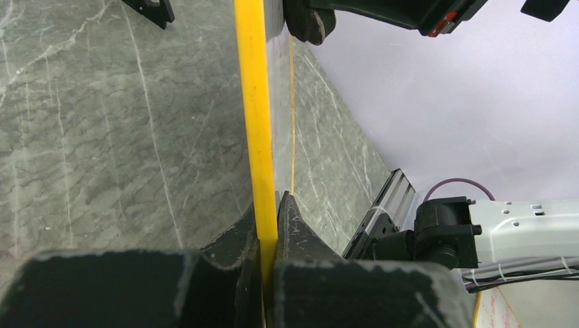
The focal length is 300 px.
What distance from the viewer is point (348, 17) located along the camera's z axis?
2.022 feet

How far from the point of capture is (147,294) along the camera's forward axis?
0.102 ft

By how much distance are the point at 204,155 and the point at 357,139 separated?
0.367 meters

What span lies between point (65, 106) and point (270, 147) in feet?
0.829

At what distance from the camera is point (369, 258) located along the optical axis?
0.428 metres

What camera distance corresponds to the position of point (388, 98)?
0.632 metres

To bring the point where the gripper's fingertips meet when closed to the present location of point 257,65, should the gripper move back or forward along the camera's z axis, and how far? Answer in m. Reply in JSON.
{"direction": "back", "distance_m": 0.084}

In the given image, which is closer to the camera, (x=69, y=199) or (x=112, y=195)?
(x=69, y=199)

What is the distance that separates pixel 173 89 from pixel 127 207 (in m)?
0.149

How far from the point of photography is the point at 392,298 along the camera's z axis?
0.031 metres

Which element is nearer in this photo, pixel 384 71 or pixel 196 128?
pixel 196 128

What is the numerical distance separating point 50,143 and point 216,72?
21.8 centimetres

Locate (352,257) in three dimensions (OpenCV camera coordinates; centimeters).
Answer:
(9.1, 13.0, 41.8)

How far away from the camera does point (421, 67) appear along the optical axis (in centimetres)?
58.2

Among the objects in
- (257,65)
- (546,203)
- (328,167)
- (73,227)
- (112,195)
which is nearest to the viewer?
(257,65)

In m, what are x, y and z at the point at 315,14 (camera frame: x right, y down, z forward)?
(0.016, -0.093, 0.179)

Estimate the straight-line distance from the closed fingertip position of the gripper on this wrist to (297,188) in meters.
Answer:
0.257

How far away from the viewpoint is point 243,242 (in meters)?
0.085

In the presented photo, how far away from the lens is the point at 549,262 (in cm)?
52.2

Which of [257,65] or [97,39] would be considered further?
[97,39]

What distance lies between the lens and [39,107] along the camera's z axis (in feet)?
0.756

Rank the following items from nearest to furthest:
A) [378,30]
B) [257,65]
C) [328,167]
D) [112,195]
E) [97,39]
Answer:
[257,65] → [112,195] → [97,39] → [328,167] → [378,30]

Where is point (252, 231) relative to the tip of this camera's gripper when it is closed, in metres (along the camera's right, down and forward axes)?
(-0.005, 0.003, -0.056)

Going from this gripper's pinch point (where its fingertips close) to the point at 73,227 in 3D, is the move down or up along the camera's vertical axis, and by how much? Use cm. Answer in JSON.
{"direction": "down", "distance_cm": 2.7}

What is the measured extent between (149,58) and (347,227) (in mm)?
345

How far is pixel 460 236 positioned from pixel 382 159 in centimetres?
36.6

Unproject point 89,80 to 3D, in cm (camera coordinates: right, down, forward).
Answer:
(-18.3, -7.8, 26.8)
